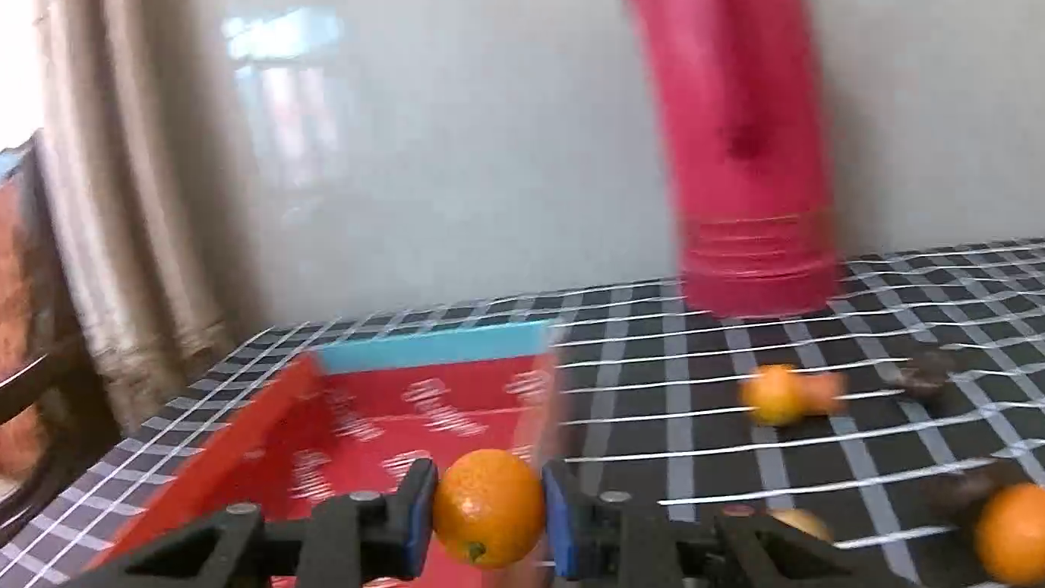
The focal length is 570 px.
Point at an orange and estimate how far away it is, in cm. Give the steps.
Location: (490, 496)
Edge pixels: (488, 449), (488, 568)
Span in pixels = 568 − 449 = 119 px
True span ≈ 2.9 cm
Depth = focal length × true span / span in pixels = 570 × 2.9 / 119 = 13.9 cm
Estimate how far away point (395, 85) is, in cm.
55.9
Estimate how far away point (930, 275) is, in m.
0.396
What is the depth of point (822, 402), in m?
0.267
